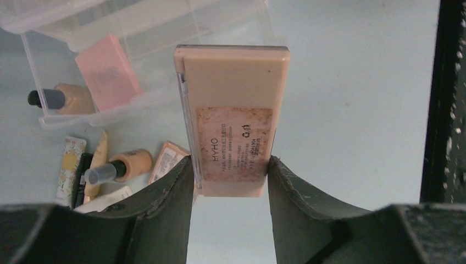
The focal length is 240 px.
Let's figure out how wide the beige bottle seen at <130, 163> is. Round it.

Approx. 3 cm

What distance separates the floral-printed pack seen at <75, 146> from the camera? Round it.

Approx. 36 cm

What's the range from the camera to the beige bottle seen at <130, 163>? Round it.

Approx. 29 cm

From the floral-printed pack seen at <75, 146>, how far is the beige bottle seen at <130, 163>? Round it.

Approx. 13 cm

